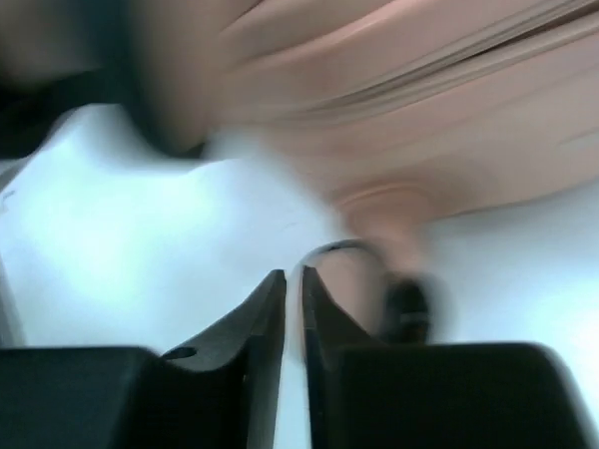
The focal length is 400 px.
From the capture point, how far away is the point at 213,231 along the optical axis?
0.991ft

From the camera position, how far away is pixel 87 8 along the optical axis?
85 millimetres

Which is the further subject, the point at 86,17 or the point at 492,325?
the point at 492,325

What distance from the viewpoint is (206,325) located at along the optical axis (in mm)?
261

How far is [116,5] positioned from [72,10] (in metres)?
0.011

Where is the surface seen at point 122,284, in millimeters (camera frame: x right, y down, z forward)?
(-144, 49, 323)

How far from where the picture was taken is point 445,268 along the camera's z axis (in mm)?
202

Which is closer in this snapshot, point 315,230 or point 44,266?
point 315,230

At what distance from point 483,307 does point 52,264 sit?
39.0cm

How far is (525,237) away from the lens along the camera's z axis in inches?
7.47

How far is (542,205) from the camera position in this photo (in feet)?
0.633

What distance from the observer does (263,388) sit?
74 millimetres

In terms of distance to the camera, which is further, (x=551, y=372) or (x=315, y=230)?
(x=315, y=230)

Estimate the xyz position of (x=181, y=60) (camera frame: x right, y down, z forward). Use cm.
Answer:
(-2.7, -3.8, 9.1)

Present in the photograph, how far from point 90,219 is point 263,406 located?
38.6 cm

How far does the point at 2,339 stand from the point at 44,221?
0.136 m

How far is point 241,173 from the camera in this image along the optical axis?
1.048 ft
